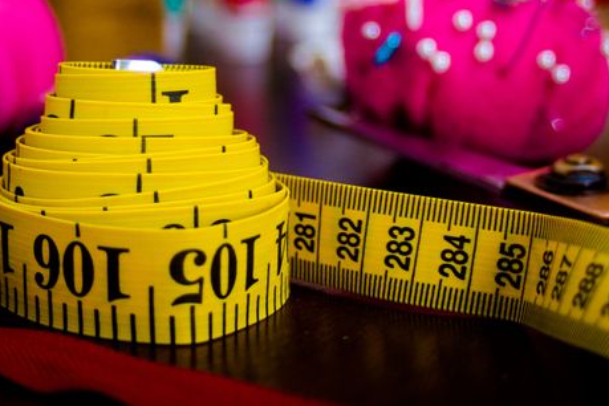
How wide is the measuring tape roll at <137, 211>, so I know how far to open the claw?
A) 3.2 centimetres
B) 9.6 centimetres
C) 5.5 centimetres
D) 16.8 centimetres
C)
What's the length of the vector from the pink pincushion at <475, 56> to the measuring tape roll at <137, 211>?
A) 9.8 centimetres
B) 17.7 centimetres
A)
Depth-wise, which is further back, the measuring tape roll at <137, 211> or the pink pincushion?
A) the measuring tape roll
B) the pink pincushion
B)
